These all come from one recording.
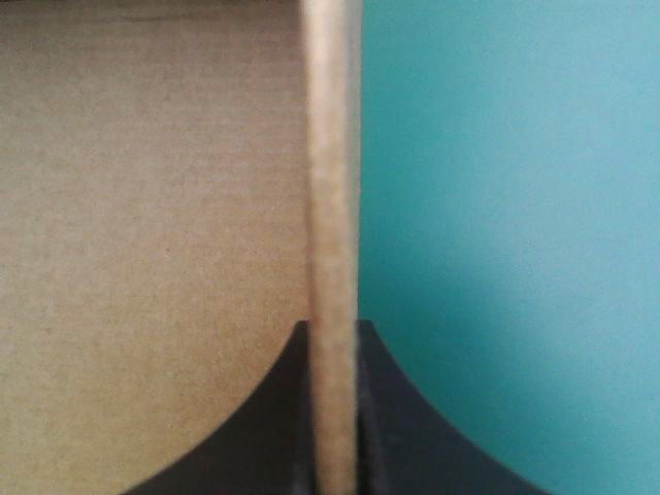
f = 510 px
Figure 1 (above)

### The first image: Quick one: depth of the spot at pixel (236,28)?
about 0.152 meters

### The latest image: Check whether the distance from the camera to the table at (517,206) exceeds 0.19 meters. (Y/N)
Y

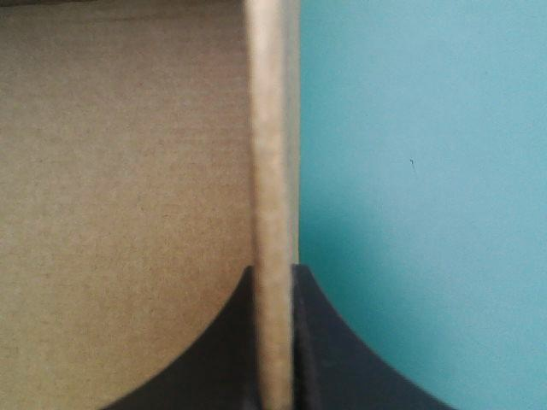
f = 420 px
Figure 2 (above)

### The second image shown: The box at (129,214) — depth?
about 0.158 meters

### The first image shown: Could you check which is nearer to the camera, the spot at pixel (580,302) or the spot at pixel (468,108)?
the spot at pixel (580,302)

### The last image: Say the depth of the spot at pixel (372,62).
about 0.352 meters

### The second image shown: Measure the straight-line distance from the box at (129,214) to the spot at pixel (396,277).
about 0.209 meters

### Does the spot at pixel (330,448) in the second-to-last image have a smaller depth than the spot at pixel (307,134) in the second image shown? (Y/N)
Y

